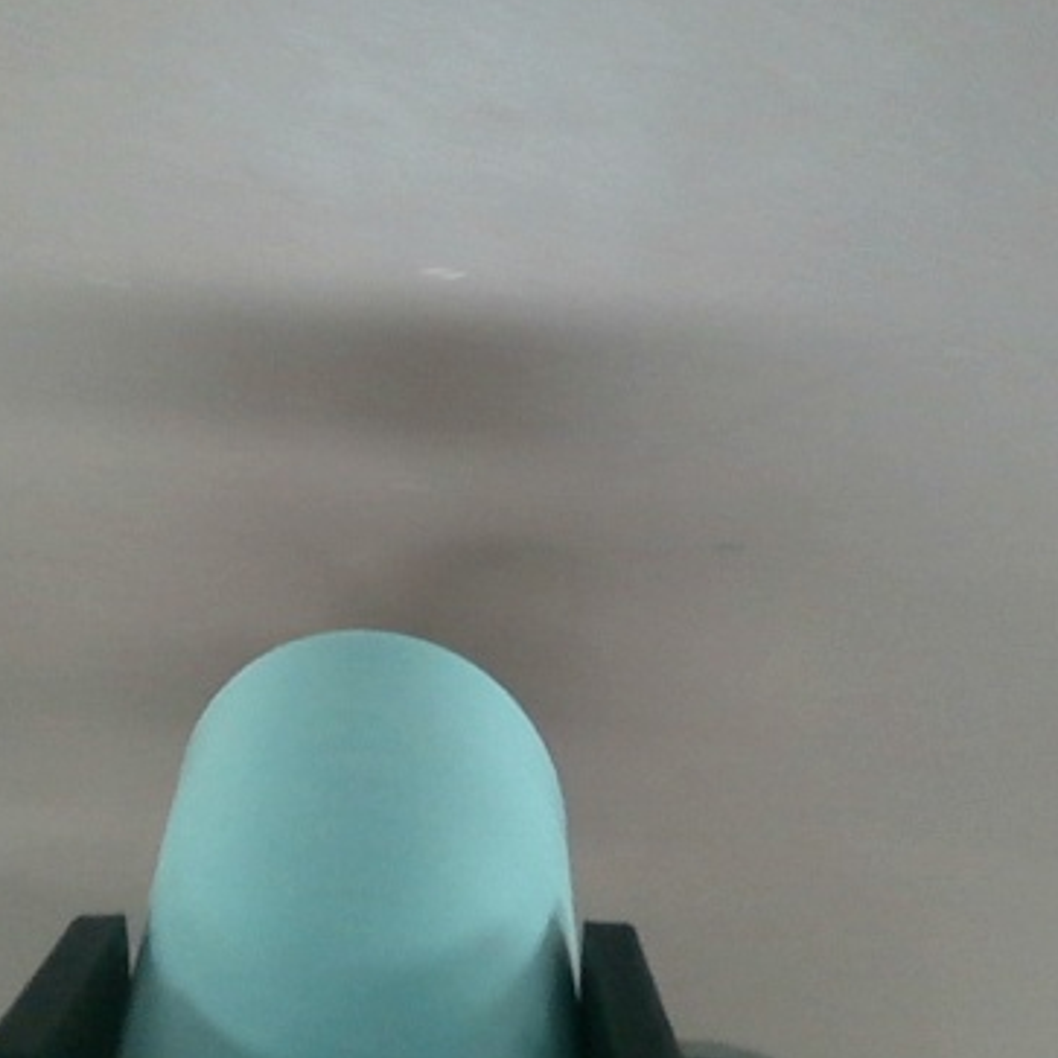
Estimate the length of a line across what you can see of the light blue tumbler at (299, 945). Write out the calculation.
Actual size ≈ 5.6 cm
Endpoints: (144, 945), (572, 945)
Size in pixels = 572 - 144 = 428 px
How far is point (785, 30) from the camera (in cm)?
28.0
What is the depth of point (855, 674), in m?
0.33
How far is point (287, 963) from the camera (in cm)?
12.9
